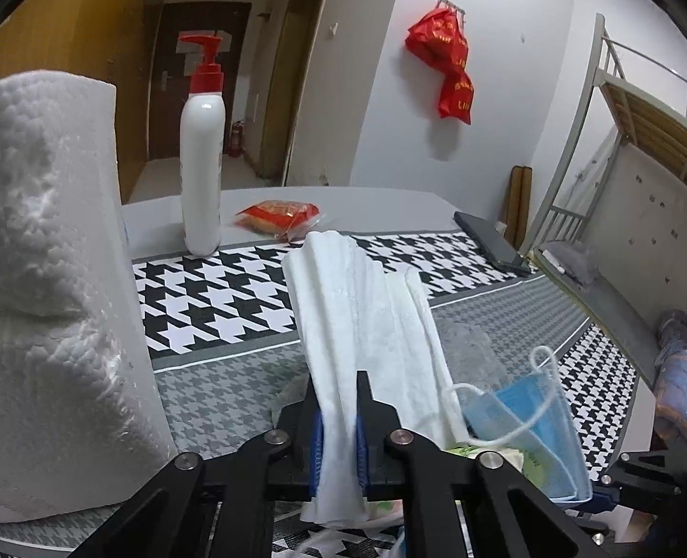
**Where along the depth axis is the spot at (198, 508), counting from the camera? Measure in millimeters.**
About 49 mm.

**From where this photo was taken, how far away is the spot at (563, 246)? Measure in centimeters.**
About 128.6 cm.

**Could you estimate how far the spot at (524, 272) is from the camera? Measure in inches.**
About 14.3 in.

